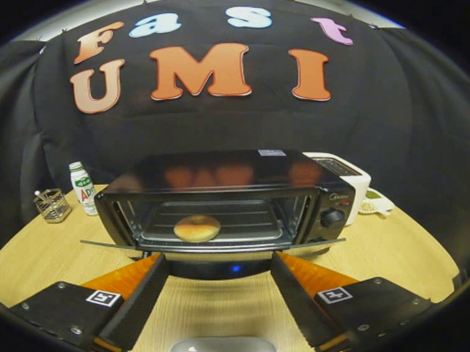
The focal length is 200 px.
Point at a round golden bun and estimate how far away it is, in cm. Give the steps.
Position in the image: (197, 228)
Edges: (174, 228), (220, 228)
Apparent span = 220 - 174 = 46 px
Actual span ≈ 7.4 cm
Distance = focal length × actual span / apparent span = 200 × 7.4 / 46 = 32.2 cm
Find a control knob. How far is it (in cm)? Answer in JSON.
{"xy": [331, 218], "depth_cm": 24.3}
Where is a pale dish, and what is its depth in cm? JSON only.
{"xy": [375, 205], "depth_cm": 47.7}
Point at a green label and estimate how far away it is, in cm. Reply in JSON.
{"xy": [82, 189], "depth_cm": 50.5}
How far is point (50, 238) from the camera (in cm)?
41.0
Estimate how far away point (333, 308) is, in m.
0.061
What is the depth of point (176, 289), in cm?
28.7
